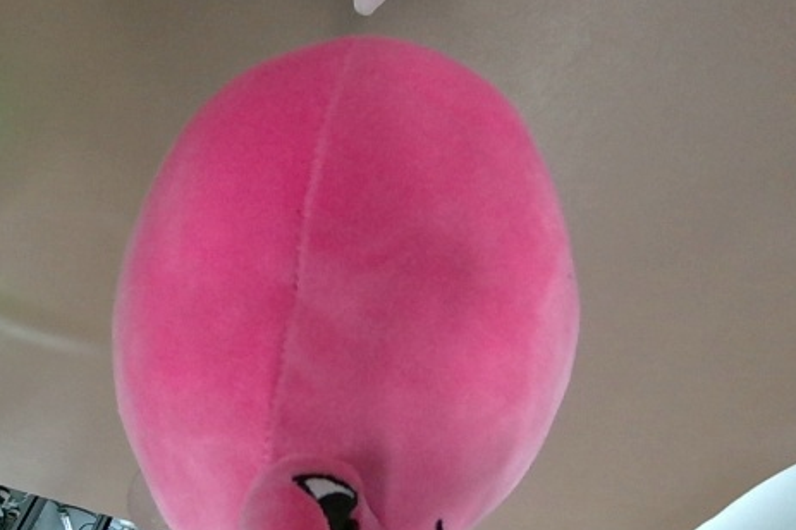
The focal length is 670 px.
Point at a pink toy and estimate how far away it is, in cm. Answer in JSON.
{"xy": [346, 310], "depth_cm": 17.4}
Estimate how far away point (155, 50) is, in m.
0.529
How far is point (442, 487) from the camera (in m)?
0.171
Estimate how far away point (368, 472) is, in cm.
16.4
